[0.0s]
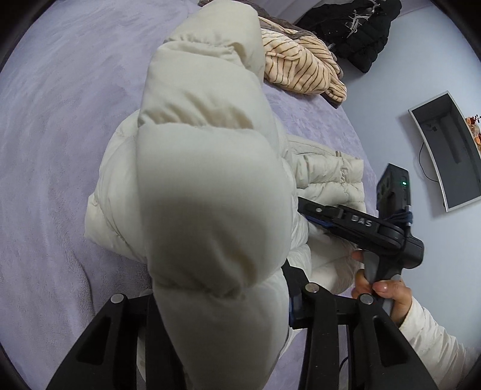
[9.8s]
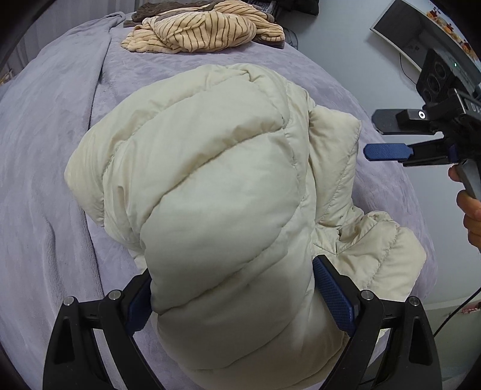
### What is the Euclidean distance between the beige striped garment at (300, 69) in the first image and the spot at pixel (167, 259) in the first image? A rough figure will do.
The estimated distance from the spot at pixel (167, 259) in the first image to the beige striped garment at (300, 69) in the first image is 495 millimeters.

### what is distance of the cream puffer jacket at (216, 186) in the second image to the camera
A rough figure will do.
The cream puffer jacket at (216, 186) in the second image lies at roughly 72 millimeters from the camera.

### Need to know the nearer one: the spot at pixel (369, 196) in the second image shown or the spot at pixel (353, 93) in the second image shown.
Comparing the spot at pixel (369, 196) in the second image shown and the spot at pixel (353, 93) in the second image shown, the smaller distance from the camera belongs to the spot at pixel (369, 196) in the second image shown.

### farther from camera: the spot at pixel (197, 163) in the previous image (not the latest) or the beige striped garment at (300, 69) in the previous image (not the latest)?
When the spot at pixel (197, 163) in the previous image (not the latest) and the beige striped garment at (300, 69) in the previous image (not the latest) are compared by camera distance, the farther is the beige striped garment at (300, 69) in the previous image (not the latest).

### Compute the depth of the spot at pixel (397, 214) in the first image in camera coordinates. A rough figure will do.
The distance from the camera to the spot at pixel (397, 214) in the first image comes out to 152 millimeters.

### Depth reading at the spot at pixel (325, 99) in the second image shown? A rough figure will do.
The spot at pixel (325, 99) in the second image shown is at a depth of 392 millimeters.

